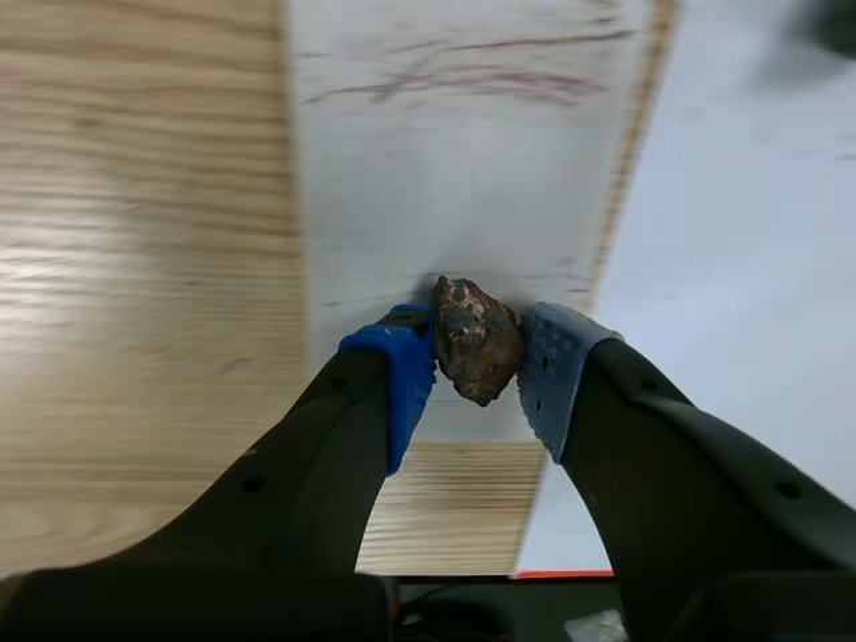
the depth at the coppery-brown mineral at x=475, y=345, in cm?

Relative to the camera, the coppery-brown mineral at x=475, y=345 sits at a depth of 12.5 cm.

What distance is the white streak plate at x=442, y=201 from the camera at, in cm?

The white streak plate at x=442, y=201 has a depth from the camera of 10.0 cm.

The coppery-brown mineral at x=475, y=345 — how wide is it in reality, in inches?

Measured across, the coppery-brown mineral at x=475, y=345 comes to 0.8 in.

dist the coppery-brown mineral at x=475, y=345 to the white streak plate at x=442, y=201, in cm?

Between the coppery-brown mineral at x=475, y=345 and the white streak plate at x=442, y=201, the distance is 3.9 cm.

